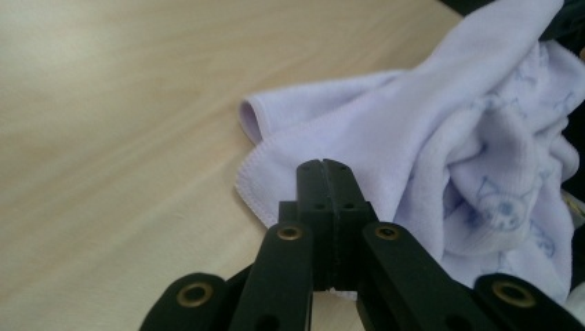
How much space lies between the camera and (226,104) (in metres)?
0.191

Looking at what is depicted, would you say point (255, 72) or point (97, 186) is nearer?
point (97, 186)

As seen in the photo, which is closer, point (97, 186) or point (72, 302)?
point (72, 302)

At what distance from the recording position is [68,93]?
0.160 metres

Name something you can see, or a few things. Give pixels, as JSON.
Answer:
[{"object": "towel", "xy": [442, 151]}]

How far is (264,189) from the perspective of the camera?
14.9 cm

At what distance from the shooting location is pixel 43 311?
0.107 m

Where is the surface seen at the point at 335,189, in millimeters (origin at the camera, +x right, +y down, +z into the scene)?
(13, 7, 90)

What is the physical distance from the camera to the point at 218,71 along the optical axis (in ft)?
0.677

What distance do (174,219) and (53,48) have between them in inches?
5.12

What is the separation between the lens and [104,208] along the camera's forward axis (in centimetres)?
13.3

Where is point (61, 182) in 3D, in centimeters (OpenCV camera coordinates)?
(-10.4, 0.8, 13.3)

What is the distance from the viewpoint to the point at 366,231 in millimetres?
73

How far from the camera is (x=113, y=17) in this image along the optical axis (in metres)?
0.204

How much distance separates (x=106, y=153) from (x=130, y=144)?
0.012m

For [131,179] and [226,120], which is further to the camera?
[226,120]

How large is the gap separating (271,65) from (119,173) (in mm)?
134

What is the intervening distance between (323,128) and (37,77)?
0.511 ft
